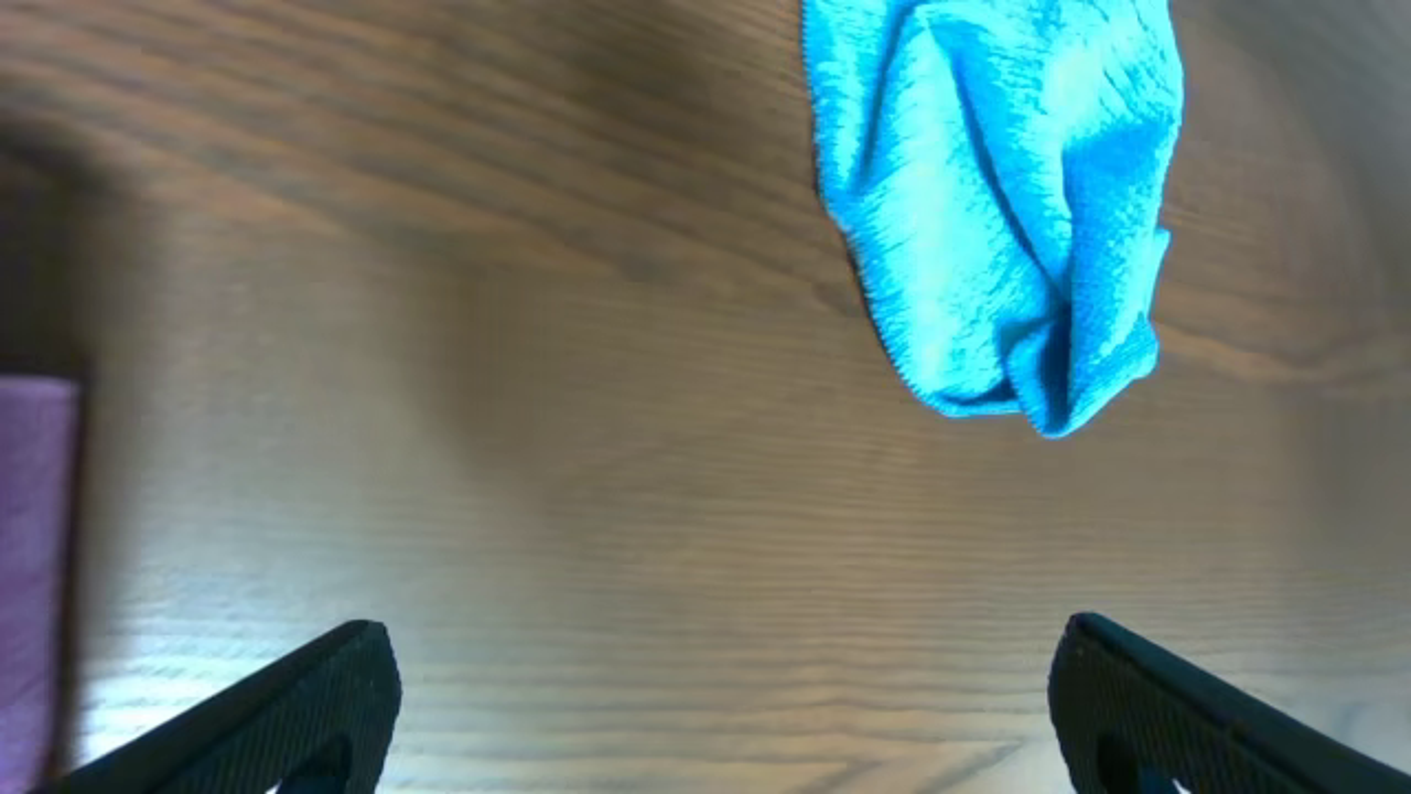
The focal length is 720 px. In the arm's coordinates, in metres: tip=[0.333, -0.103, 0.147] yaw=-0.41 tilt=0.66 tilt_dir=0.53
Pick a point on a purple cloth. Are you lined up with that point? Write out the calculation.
Purple cloth: at (36, 398)
Going straight down, the gripper lands at: (513, 524)
Offset right in the image: about -0.118 m
Offset up in the image: about 0.037 m
Image right, in the arm's axes = (cos(yaw), sin(yaw)) = (cos(-0.41), sin(-0.41)) = (0.917, -0.399)
Image up, in the arm's axes = (-sin(yaw), cos(yaw)) = (0.399, 0.917)
Move = offset right * image right + offset up * image up = -0.118 * (0.917, -0.399) + 0.037 * (0.399, 0.917) = (-0.093, 0.081) m
New position = tip + move = (0.333, -0.103) + (-0.093, 0.081) = (0.240, -0.022) m
Length of the move = sqrt((-0.093)^2 + 0.081^2) = 0.123 m
Lined up (within 0.02 m)? 0.123 >= 0.02, so no
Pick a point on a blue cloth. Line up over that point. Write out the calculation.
Blue cloth: at (997, 102)
Going straight down, the gripper lands at: (513, 524)
Offset right in the image: about 0.190 m
Offset up in the image: about 0.171 m
Image right, in the arm's axes = (cos(yaw), sin(yaw)) = (cos(-0.41), sin(-0.41)) = (0.917, -0.399)
Image up, in the arm's axes = (-sin(yaw), cos(yaw)) = (0.399, 0.917)
Move = offset right * image right + offset up * image up = 0.190 * (0.917, -0.399) + 0.171 * (0.399, 0.917) = (0.242, 0.081) m
New position = tip + move = (0.333, -0.103) + (0.242, 0.081) = (0.575, -0.022) m
Length of the move = sqrt(0.242^2 + 0.081^2) = 0.255 m
Lined up before the move (within 0.02 m)? 0.255 >= 0.02, so no
